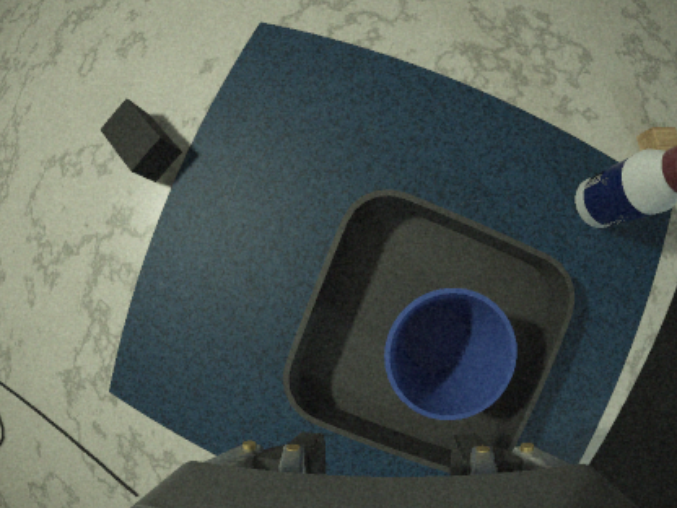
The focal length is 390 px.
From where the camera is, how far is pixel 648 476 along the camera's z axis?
85.0 cm

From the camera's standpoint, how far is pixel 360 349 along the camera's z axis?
291 millimetres

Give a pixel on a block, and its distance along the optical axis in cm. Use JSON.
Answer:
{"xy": [140, 140], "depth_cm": 29.1}

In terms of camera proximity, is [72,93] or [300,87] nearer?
[300,87]

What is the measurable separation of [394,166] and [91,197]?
29.3 centimetres

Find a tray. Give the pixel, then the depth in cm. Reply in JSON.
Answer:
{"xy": [381, 285], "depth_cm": 29.3}

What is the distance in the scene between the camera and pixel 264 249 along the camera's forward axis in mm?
310

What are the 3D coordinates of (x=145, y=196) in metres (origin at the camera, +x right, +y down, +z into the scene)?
(-0.177, -0.055, 0.329)

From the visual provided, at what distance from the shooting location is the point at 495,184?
292mm

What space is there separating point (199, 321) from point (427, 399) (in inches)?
7.70

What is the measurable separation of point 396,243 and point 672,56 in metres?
0.383

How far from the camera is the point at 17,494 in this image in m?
0.334

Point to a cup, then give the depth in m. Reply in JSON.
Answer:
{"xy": [449, 354], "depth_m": 0.279}

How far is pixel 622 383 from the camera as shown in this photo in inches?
10.39

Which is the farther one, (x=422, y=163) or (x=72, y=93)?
(x=72, y=93)

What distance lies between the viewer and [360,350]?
0.291m

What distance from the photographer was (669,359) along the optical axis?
2.895ft

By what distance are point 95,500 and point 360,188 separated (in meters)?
0.431

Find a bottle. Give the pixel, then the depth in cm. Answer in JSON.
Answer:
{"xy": [642, 186], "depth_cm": 19.1}

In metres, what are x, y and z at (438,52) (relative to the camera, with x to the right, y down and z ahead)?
(0.083, -0.179, 0.308)
